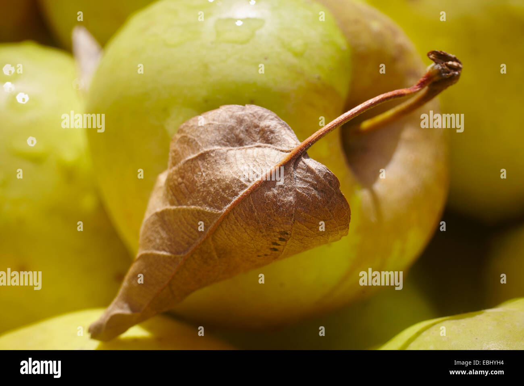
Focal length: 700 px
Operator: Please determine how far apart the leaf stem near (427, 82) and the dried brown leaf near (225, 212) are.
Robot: 4.8 cm or so.
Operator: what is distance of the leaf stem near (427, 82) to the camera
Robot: It's roughly 13.8 cm from the lens.
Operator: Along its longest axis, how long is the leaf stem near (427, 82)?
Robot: Around 4.0 cm, longest side.
